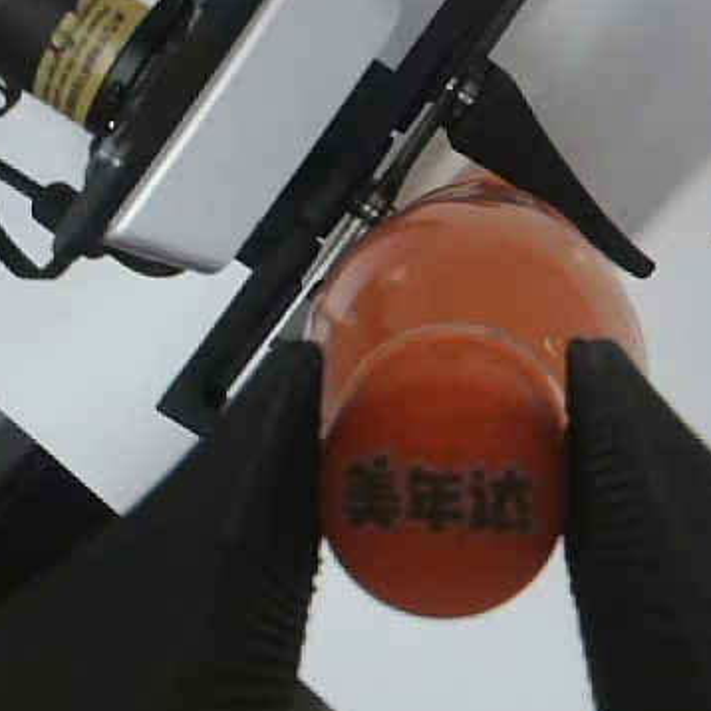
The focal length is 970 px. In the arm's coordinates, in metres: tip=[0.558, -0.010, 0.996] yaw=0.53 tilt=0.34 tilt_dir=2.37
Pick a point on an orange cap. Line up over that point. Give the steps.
Orange cap: pixel (443, 489)
Spot straight below the gripper: (448, 418)
Offset right in the image ~ 0.001 m
Offset up in the image ~ -0.005 m
Image right, in the arm's axes = (cos(yaw), sin(yaw)) = (cos(0.53), sin(0.53)) = (0.863, 0.506)
Image up, in the arm's axes = (-sin(yaw), cos(yaw)) = (-0.506, 0.863)
Move = offset right * image right + offset up * image up = 0.001 * (0.863, 0.506) + (-0.005) * (-0.506, 0.863) = (0.003, -0.004) m
Target = tip + move = (0.558, -0.010) + (0.003, -0.004) = (0.561, -0.014) m
Distance to move = sqrt(0.003**2 + (-0.004)**2) = 0.005 m
Lined up before the move (within 0.02 m)? 0.005 < 0.02, so yes
